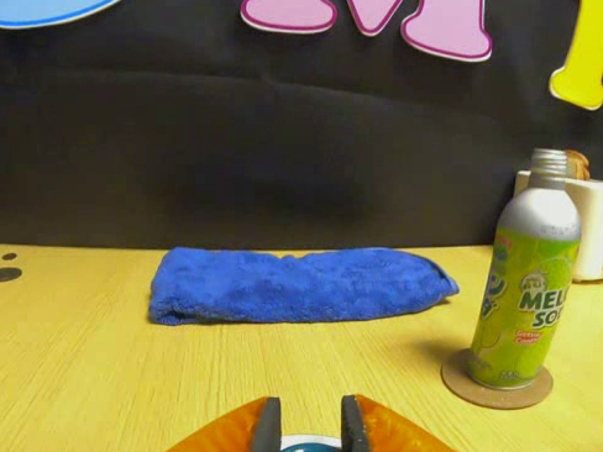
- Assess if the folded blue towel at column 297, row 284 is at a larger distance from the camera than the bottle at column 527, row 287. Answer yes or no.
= yes
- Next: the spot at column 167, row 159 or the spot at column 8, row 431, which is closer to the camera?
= spot at column 8, row 431
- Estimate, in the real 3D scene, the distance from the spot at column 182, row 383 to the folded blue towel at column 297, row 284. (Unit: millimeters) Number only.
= 181
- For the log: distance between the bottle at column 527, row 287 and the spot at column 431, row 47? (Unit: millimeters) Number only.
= 398
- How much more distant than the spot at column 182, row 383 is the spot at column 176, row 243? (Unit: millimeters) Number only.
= 273
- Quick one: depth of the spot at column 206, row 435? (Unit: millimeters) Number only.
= 103
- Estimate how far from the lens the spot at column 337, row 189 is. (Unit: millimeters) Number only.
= 535
